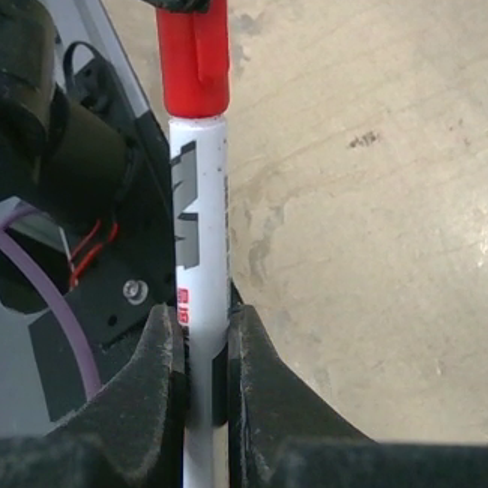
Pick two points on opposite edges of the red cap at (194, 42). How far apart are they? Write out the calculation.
Actual size ≈ 1.0 cm
Endpoints: (159, 44), (226, 42)
Size in pixels = √((226 − 159)² + (44 − 42)²) = 67 px
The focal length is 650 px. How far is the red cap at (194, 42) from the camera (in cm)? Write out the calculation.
Depth = focal length × actual size / size in pixels = 650 × 1.0 / 67 = 9.7 cm
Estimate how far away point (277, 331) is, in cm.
30.6
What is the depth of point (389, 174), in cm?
30.1
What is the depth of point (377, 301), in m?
0.28
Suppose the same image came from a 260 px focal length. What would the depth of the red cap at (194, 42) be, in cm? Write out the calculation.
Depth = focal length × actual size / size in pixels = 260 × 1.0 / 67 = 3.9 cm
